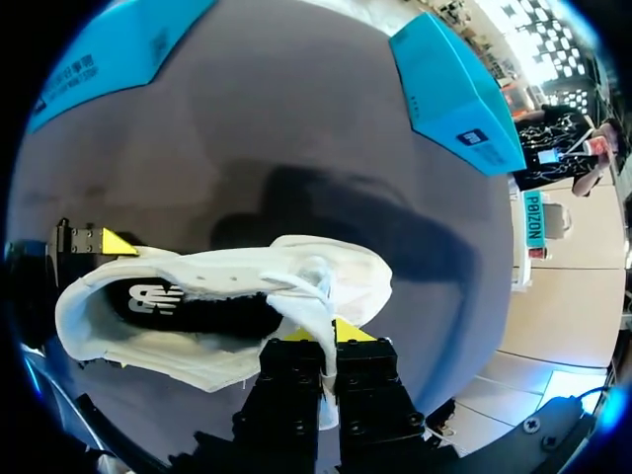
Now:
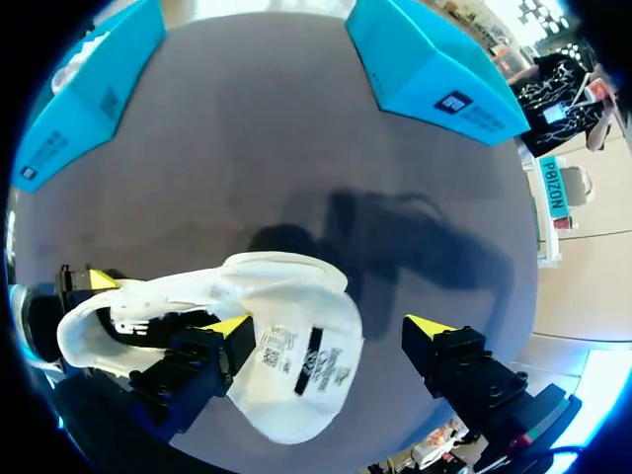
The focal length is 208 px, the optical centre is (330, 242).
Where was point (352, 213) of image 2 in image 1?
[384, 213]
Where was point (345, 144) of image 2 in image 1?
[385, 153]
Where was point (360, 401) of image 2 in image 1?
hidden
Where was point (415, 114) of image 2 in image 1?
[437, 138]
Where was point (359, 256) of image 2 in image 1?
[385, 250]
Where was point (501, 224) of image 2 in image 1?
[486, 244]
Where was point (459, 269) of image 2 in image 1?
[451, 275]
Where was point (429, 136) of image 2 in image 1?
[444, 160]
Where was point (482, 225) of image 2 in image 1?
[472, 242]
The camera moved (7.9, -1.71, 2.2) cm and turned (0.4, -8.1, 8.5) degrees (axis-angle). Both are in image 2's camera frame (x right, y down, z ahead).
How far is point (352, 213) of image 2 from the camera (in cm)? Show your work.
Match in image 1: (384, 213)
Lens distortion: small
Corrected for the turn = (384, 213) rotated by (-0.4, 8.1, -8.5) degrees = (411, 203)
Parallax in x = 411 − 352 = 59 px
Pixels from centre = 411 − 330 = 81 px
Depth = (focal length × move right − pixels from centre × move ahead) / parallax = (208 × 7.9 − 81 × 2.2) / 59 = (1643.2 − 178.2) / 59 = 1465 / 59 = 24.8 cm
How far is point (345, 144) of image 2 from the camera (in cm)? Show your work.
Match in image 1: (385, 153)
Lens distortion: too large to triangulate
Depth by eye ≈ 24.2 cm
